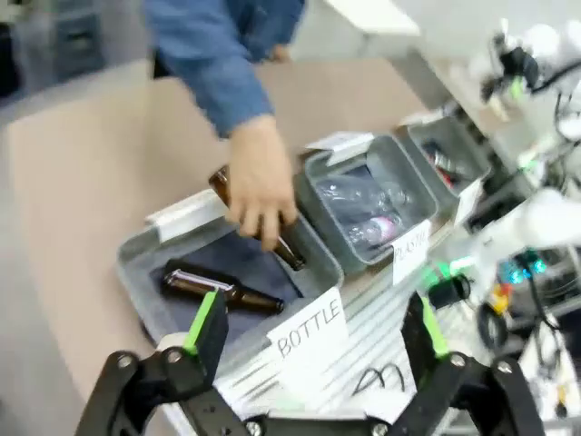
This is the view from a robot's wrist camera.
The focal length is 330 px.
What's nearer the camera in this picture, pixel (81, 295) or pixel (320, 288)? Return JSON.

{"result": "pixel (81, 295)"}

depth of pixel (468, 245)
Give it in cm. Return JSON.

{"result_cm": 88.3}

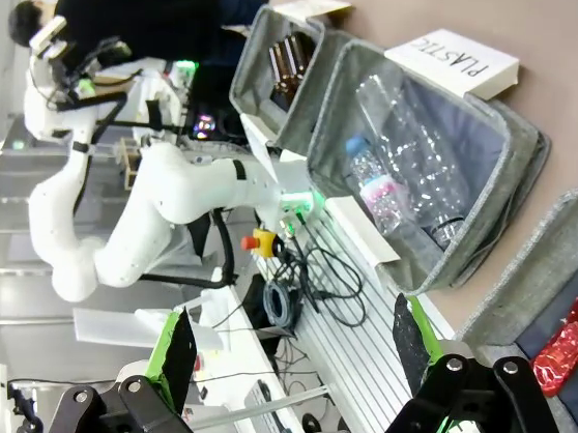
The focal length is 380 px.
What's nearer the camera in this picture, pixel (485, 409) or pixel (289, 409)? Return JSON.

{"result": "pixel (485, 409)"}

depth of pixel (343, 162)
Give it in cm. Return JSON.

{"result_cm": 59.0}

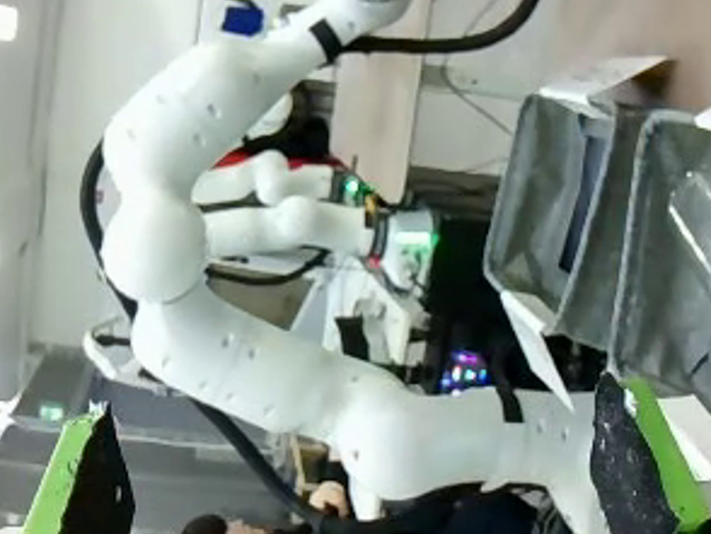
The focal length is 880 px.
What's nearer the camera in this picture, pixel (409, 469) or pixel (124, 32)? Return JSON.

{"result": "pixel (409, 469)"}

depth of pixel (581, 322)
Give it in cm. Return JSON.

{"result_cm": 75.2}

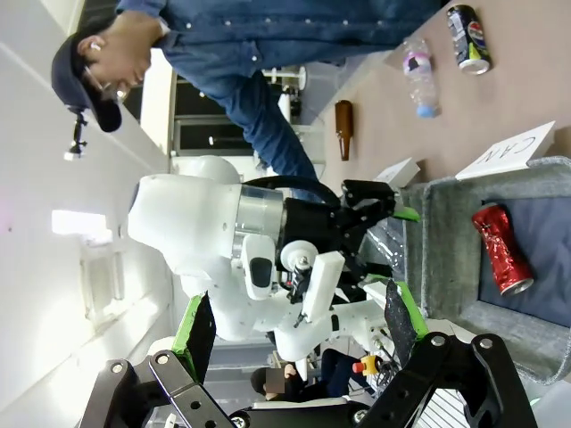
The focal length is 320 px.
What's nearer the camera in this picture, pixel (292, 266) or pixel (373, 135)? Return JSON.

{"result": "pixel (292, 266)"}

depth of pixel (56, 143)
Give it in cm. Return JSON.

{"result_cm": 196.9}

